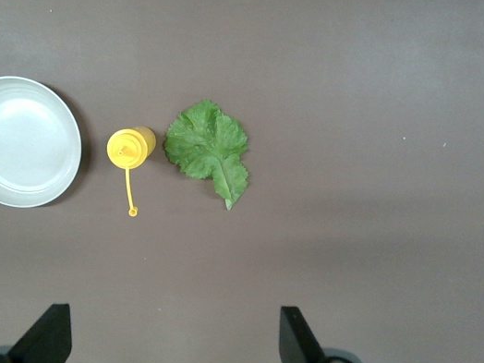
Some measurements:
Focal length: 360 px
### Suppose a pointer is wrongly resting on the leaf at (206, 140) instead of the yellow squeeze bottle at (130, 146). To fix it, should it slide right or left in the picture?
Left

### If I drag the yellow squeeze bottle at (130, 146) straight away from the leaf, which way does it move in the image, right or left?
Left

